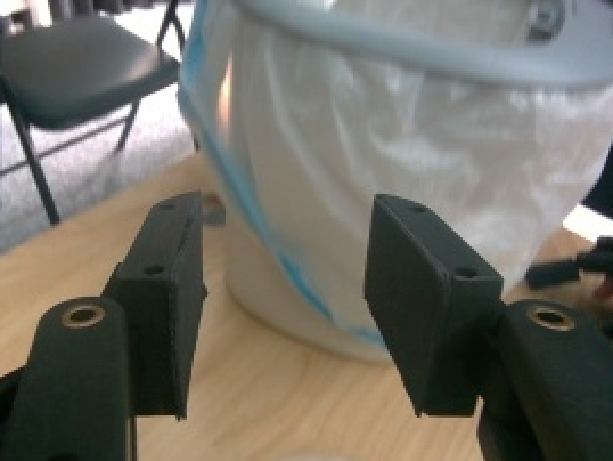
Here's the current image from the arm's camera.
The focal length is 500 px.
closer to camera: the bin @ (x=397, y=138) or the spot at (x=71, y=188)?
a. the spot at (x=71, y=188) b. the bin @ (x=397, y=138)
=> b.
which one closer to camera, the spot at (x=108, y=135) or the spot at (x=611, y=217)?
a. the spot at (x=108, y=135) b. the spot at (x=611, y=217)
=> b.
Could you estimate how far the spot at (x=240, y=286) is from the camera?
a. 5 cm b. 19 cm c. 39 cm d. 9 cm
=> c.
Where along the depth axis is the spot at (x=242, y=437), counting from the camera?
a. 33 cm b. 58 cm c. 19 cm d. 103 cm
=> a.
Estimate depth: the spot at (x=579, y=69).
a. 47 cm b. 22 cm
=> b.
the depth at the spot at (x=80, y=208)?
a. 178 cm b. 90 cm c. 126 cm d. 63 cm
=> c.
